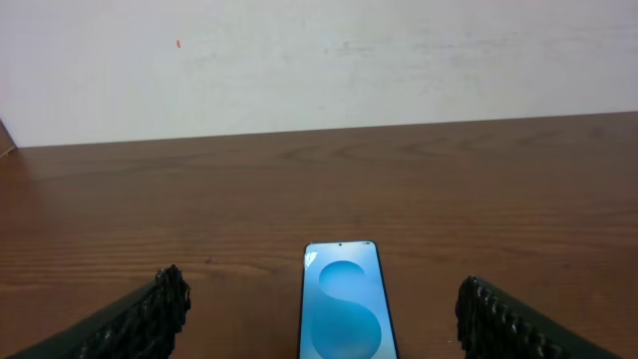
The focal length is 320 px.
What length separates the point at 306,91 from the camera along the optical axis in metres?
0.575

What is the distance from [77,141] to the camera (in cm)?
60.0

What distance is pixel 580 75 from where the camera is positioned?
592mm

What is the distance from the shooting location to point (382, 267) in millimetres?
317

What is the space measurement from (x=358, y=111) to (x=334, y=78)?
0.076 metres

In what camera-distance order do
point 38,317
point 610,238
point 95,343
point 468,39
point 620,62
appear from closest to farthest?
1. point 95,343
2. point 38,317
3. point 610,238
4. point 468,39
5. point 620,62

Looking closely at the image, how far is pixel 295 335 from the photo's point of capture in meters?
0.261

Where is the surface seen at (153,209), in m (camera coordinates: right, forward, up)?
(-0.217, 0.416, -0.039)

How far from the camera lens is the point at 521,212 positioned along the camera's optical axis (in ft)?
1.242

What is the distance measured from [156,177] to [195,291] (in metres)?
0.254

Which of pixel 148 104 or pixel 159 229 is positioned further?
pixel 148 104

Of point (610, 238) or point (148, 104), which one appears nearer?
point (610, 238)

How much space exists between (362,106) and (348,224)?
11.51 inches

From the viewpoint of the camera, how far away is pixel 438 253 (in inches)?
12.97

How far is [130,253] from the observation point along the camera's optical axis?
13.76 inches

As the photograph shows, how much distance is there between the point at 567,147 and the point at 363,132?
32.9 cm

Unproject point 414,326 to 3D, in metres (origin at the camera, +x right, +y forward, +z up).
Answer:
(0.076, 0.263, -0.120)

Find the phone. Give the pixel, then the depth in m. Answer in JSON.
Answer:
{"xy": [343, 305], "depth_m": 0.272}
